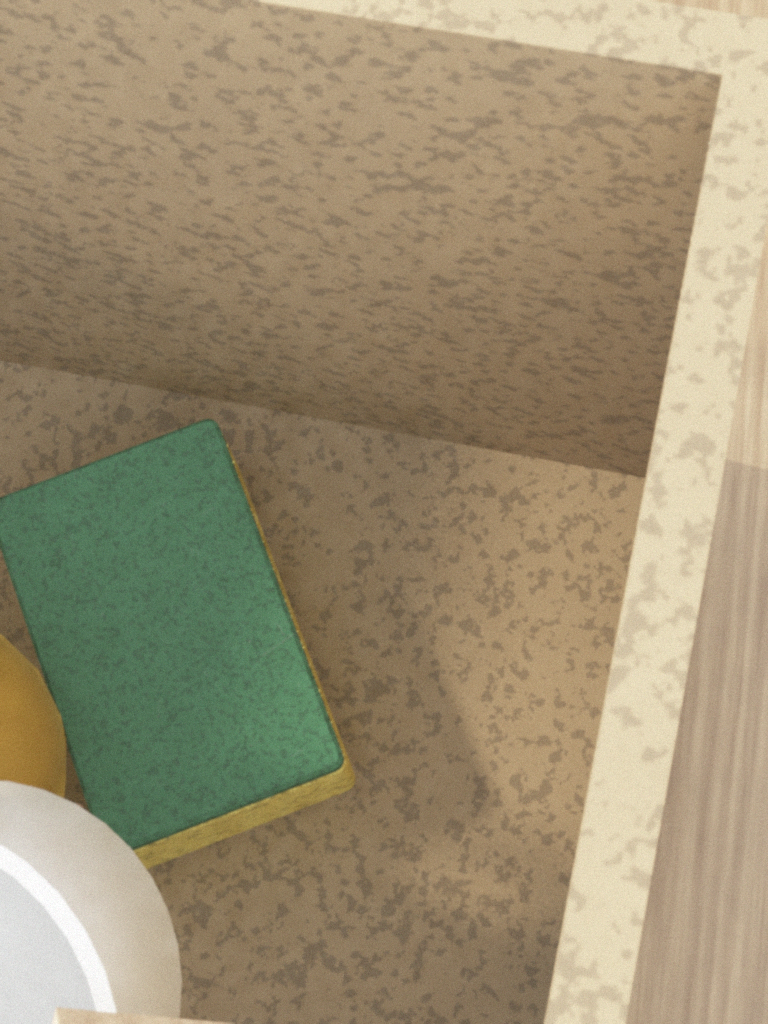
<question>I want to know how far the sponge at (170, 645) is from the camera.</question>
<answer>47.9 centimeters.</answer>
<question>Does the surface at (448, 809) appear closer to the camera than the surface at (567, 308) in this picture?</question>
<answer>No.</answer>
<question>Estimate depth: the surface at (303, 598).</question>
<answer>52.0 centimeters.</answer>
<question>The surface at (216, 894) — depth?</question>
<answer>50.2 centimeters.</answer>
